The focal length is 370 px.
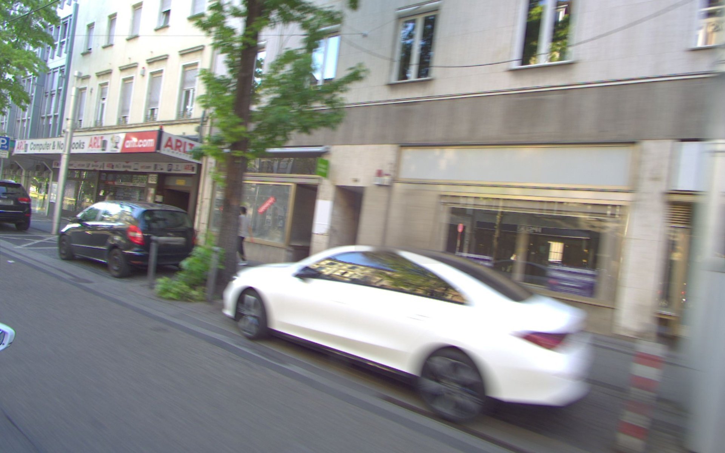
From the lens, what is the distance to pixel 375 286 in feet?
13.4

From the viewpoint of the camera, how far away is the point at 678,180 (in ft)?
22.9

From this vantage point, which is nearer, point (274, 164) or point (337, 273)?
point (337, 273)

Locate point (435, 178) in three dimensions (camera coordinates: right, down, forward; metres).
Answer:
(1.82, -1.44, 9.54)

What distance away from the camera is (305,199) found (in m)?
12.6

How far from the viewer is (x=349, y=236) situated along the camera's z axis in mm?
12092

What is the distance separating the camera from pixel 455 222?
1495 cm

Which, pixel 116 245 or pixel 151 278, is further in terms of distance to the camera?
pixel 116 245

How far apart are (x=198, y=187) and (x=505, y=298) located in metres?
13.7

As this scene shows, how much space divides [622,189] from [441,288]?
5832mm

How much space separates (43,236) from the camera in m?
13.3

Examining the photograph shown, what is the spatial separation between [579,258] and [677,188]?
365 inches

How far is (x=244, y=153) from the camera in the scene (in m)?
7.18

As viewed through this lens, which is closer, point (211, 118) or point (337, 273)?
point (337, 273)

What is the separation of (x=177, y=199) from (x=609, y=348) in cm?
1684

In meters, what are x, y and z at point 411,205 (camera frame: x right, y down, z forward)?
(1.44, -0.92, 11.27)

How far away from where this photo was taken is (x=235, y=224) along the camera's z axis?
7172 millimetres

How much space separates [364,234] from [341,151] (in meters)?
2.95

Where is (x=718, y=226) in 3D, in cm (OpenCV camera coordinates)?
(399, -11, 420)

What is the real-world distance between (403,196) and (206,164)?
27.1 feet

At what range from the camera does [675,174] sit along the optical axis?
274 inches

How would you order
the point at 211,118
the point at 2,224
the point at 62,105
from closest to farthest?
the point at 211,118 → the point at 2,224 → the point at 62,105

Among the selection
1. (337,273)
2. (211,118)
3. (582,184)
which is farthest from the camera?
(582,184)
